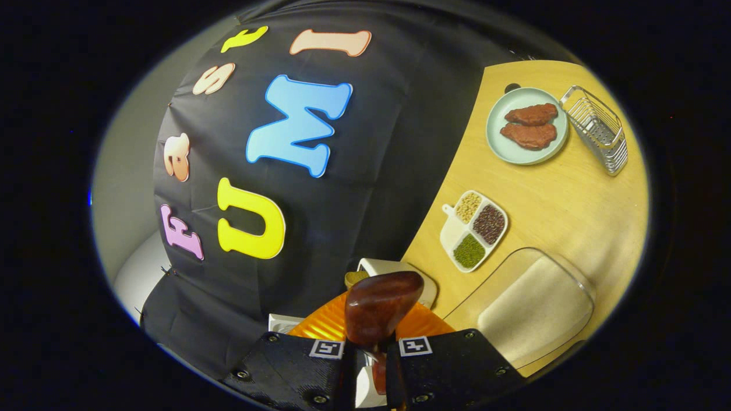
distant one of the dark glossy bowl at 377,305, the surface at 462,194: The surface at 462,194.
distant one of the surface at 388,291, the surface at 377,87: The surface at 377,87.
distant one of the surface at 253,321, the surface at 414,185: The surface at 253,321.
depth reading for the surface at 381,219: 0.636 m.
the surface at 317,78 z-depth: 0.466 m.
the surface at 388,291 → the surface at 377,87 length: 0.622 m.
